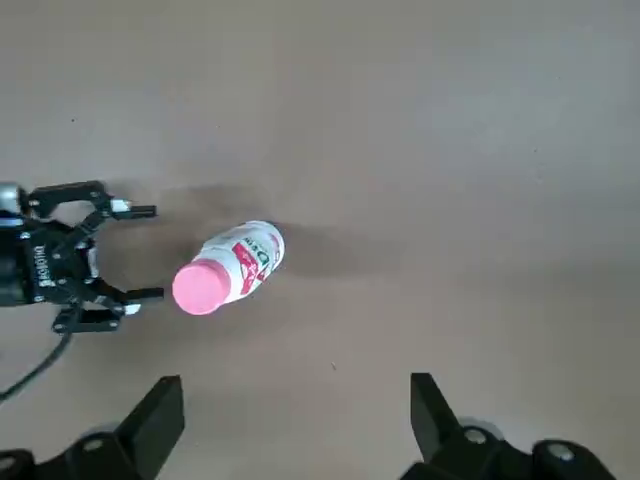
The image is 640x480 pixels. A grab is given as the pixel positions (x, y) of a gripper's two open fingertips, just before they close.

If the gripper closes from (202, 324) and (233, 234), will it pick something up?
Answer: Yes

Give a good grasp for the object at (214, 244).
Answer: [[196, 243], [244, 306]]

